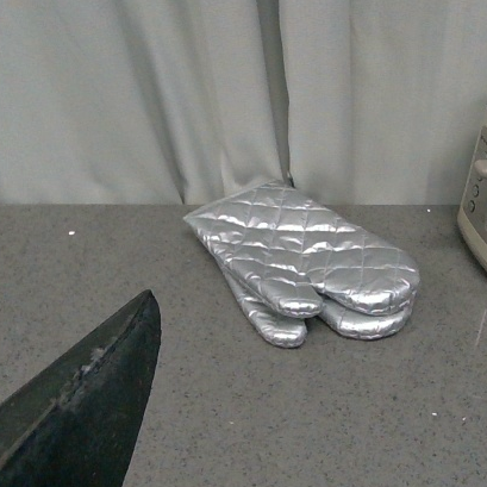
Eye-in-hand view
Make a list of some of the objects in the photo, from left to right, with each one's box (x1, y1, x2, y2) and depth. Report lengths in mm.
silver oven mitt: [185, 182, 419, 318], 540 mm
silver oven mitt: [221, 269, 412, 348], 456 mm

